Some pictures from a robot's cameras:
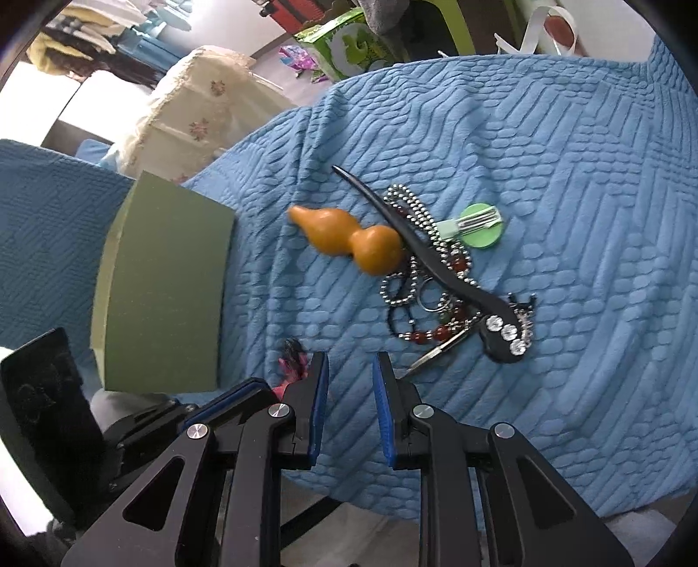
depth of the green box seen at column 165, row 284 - 18.1 centimetres.
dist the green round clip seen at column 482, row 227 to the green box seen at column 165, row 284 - 22.5 centimetres.
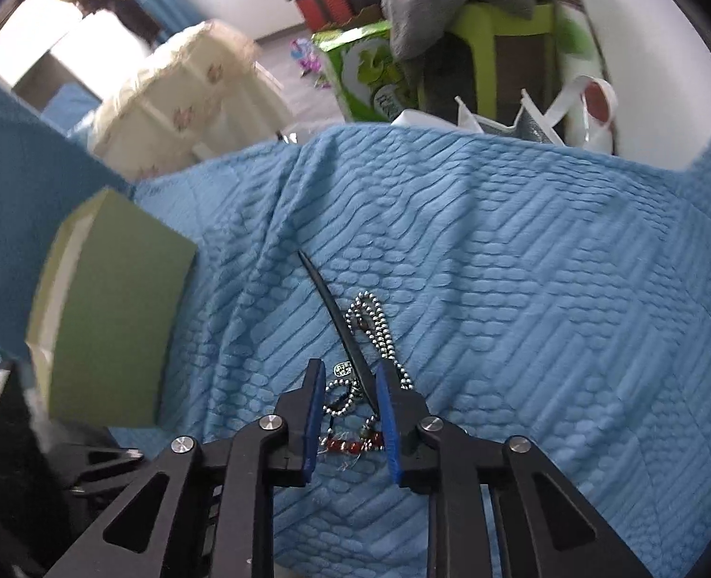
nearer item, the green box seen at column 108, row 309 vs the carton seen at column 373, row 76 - The green box.
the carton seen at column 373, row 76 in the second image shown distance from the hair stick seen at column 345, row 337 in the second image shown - 67.7 centimetres.
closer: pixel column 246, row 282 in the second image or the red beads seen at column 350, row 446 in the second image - The red beads seen at column 350, row 446 in the second image.
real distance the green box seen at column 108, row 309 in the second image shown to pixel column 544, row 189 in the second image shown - 33.3 centimetres.
